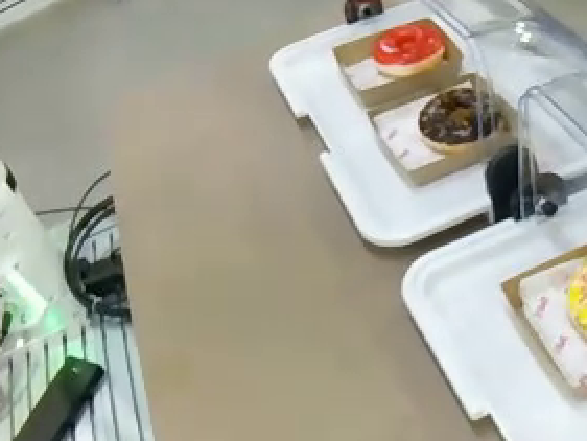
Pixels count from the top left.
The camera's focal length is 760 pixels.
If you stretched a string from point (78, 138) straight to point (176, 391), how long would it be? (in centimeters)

roughly 222.6 centimeters

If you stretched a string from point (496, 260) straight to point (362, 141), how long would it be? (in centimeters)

roughly 26.5 centimeters

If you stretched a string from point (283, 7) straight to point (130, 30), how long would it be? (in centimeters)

roughly 75.1 centimeters

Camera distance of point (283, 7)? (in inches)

roughly 121.4 inches

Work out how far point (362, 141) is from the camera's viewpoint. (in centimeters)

roughly 88.0 centimeters

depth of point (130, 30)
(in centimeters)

roughly 336.7 centimeters

